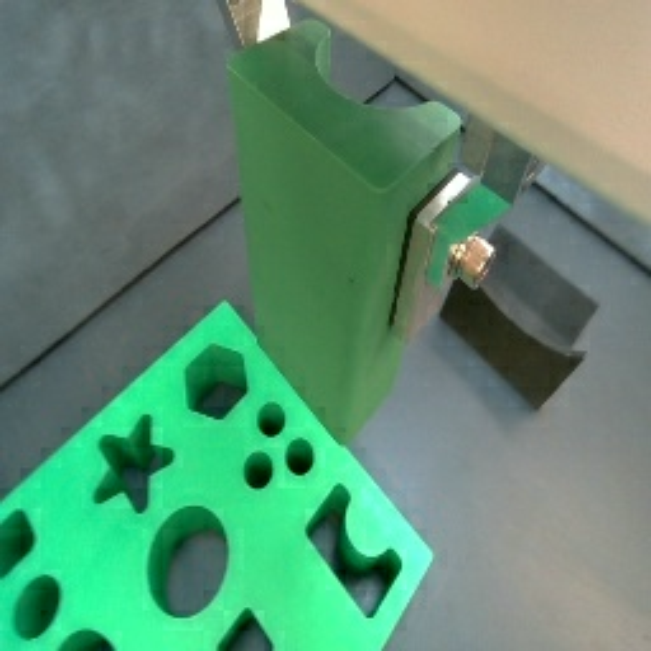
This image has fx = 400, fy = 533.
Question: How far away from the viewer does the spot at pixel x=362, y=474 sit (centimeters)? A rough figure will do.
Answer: 29 cm.

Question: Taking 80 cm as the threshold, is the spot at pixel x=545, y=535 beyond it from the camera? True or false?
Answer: False.

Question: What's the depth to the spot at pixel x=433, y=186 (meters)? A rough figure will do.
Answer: 0.11 m.

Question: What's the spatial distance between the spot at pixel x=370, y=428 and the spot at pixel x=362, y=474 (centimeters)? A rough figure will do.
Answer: 7 cm.

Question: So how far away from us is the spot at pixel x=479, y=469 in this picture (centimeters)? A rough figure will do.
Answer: 35 cm.

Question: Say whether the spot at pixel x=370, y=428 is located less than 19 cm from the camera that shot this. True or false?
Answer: False.

